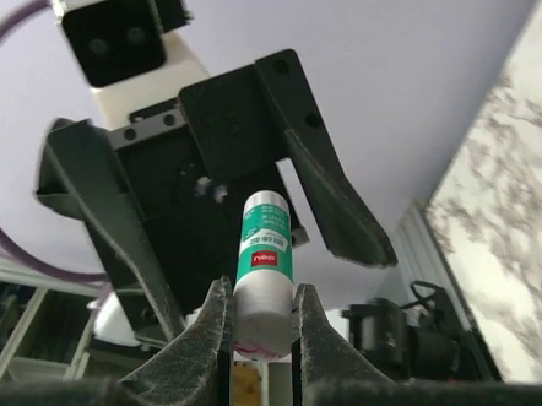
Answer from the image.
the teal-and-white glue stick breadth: 1.7 centimeters
